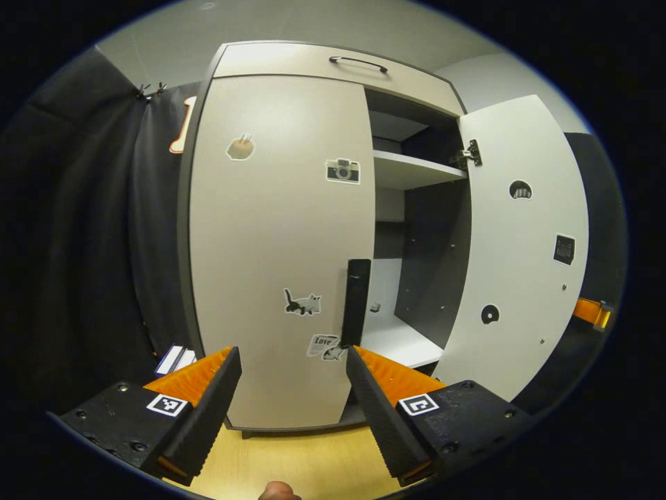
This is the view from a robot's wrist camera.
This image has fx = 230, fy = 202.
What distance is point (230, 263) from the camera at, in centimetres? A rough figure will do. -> 27 cm
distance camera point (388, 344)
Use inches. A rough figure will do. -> 20 in
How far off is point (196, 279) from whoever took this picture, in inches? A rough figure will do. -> 10 in
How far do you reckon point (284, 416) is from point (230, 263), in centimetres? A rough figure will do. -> 38 cm
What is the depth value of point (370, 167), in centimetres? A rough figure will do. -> 30 cm
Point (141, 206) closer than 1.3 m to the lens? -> yes
